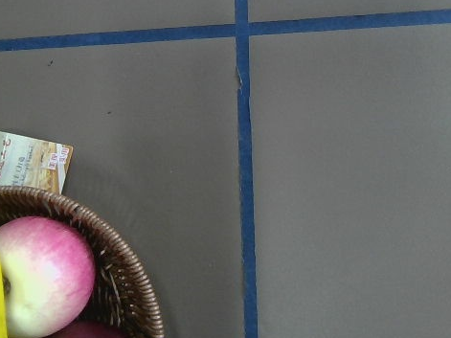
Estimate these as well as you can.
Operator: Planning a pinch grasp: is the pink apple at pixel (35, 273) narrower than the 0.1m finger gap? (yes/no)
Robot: Yes
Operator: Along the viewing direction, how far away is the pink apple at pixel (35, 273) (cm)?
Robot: Roughly 28.2cm from the viewpoint.
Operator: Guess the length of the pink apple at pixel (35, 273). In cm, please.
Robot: Looks like 7.8cm.
